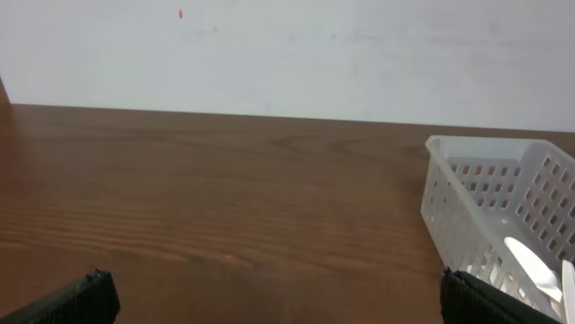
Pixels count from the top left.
The z-distance from the camera to the surface at (x=349, y=296) is 11.9 in.
From the camera's viewpoint, the farther of the surface at (x=391, y=294) and the surface at (x=4, y=75) is the surface at (x=4, y=75).
The z-distance from the camera to the surface at (x=535, y=62) is 22.3 in.
The surface at (x=354, y=71) sits 23.2 in from the camera.
In camera coordinates, the surface at (x=371, y=96) has a depth of 24.0 in.
Relative to the camera, the surface at (x=257, y=278) sits at a depth of 12.4 in.
